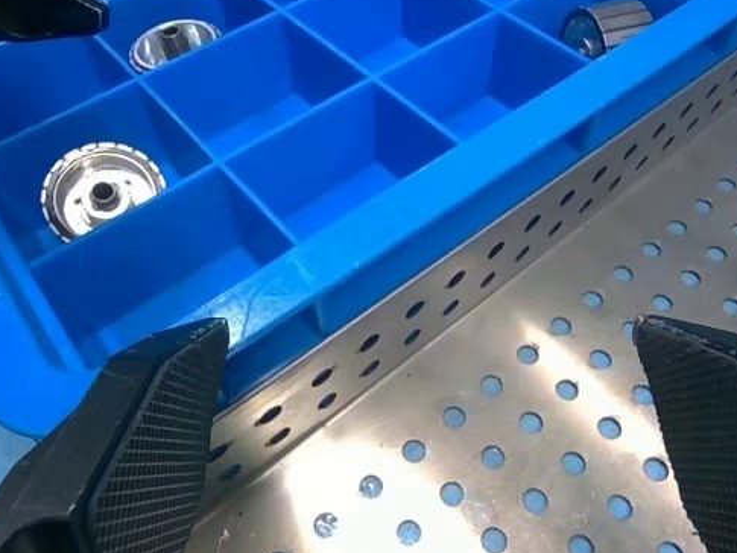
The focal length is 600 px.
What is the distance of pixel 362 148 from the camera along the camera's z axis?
0.214 m

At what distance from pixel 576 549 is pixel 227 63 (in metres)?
0.193

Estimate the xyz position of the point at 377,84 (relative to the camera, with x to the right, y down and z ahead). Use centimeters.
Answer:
(0.3, -6.2, 19.3)

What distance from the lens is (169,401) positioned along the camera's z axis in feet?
0.249

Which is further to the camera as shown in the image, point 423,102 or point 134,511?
point 423,102

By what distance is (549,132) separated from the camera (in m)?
0.154

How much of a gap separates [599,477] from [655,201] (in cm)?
10.9

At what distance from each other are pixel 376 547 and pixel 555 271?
0.107 metres

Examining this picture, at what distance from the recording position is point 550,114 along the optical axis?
6.23 inches

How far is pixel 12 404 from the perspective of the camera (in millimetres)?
111

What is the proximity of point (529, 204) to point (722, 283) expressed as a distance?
8.8 cm

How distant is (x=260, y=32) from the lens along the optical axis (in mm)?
219

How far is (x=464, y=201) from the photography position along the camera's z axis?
143mm

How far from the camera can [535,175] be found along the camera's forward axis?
0.164m

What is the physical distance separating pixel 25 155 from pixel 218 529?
131 mm

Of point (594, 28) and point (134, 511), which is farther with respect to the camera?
point (594, 28)

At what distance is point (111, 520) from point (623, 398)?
0.519 feet

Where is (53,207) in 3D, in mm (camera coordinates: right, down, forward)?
(-95, -21, 179)

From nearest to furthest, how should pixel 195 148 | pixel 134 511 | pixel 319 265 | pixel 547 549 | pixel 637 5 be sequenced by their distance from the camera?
pixel 134 511 < pixel 319 265 < pixel 547 549 < pixel 195 148 < pixel 637 5

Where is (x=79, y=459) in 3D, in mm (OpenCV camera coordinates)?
(-30, 19, 61)

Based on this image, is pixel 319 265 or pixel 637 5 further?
pixel 637 5

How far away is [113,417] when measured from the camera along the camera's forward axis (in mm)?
67

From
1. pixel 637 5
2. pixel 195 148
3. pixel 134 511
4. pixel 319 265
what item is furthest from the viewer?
pixel 637 5
